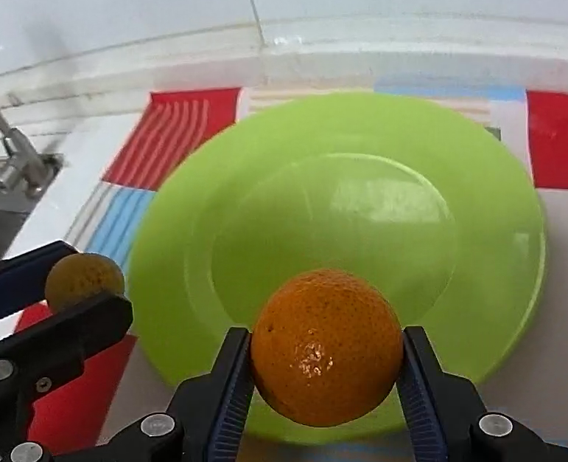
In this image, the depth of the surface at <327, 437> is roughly 6.3 in.
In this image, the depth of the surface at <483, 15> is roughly 9.8 in.
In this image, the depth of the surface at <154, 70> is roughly 13.7 in.
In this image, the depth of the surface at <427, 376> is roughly 3.6 in.
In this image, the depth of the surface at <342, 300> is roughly 4.0 in.
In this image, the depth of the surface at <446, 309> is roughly 7.5 in.
